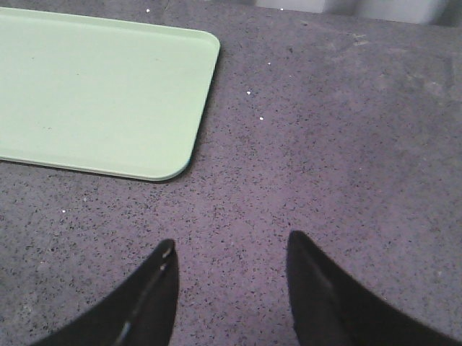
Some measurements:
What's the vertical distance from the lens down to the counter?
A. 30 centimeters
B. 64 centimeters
A
